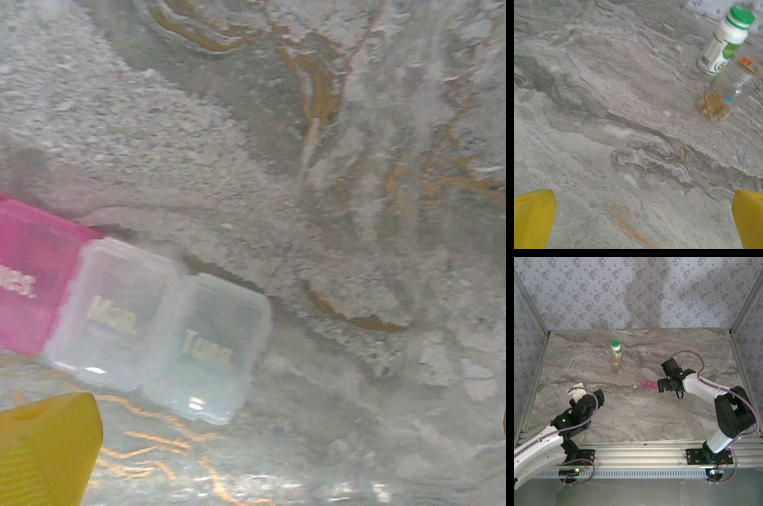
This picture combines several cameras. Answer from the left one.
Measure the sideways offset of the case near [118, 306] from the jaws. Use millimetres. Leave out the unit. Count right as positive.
-61

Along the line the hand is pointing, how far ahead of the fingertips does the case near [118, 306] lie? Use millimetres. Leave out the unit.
48

